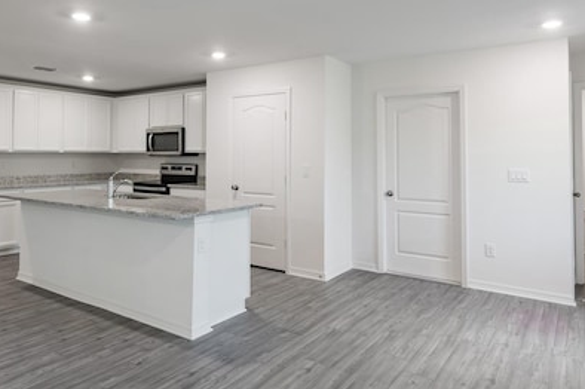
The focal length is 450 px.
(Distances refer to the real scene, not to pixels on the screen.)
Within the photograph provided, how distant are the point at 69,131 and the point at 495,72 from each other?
5.91 meters

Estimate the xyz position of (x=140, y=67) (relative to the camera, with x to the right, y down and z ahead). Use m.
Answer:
(-1.92, -1.60, 5.34)

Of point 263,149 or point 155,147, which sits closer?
point 263,149

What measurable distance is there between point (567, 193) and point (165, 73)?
15.4 ft

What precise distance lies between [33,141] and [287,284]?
4.31 metres

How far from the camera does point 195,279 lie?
3393 millimetres

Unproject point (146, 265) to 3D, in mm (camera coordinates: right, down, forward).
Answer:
(-1207, 571, 3626)

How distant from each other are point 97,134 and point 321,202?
4289mm

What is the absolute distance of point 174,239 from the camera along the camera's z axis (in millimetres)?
3445

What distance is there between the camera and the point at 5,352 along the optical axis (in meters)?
3.00

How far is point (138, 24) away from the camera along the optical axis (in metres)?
3.56

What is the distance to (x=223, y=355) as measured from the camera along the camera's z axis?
3.16 metres

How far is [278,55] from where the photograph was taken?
4.89 m

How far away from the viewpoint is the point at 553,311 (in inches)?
175

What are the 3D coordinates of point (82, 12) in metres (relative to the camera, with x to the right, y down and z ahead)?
(-1.64, -1.42, 3.21)

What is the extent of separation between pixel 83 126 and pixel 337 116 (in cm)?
427

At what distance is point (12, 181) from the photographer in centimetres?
615

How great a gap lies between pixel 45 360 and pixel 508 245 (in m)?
4.27

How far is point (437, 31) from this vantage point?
412 cm

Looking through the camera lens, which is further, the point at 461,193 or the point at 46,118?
the point at 46,118

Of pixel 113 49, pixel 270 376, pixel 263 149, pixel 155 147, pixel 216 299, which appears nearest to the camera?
pixel 270 376

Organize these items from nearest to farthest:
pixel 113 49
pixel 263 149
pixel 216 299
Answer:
pixel 216 299 → pixel 113 49 → pixel 263 149
